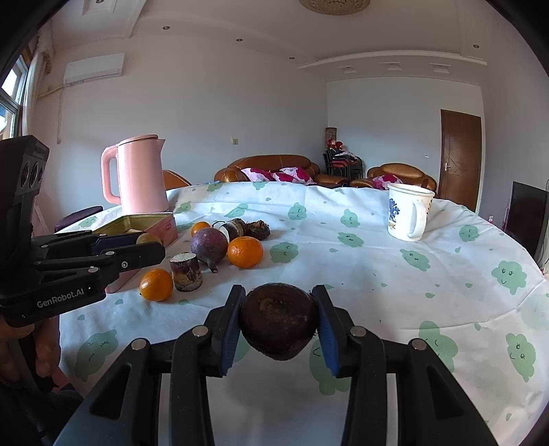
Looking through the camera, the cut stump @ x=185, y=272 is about 21.9 cm away.
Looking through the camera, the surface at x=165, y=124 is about 212.7 cm away.
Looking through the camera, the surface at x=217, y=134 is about 269.4 cm away.
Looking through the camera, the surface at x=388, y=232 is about 38.3 cm away.
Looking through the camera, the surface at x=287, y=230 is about 39.0 cm away.
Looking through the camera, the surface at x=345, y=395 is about 10.7 cm away.
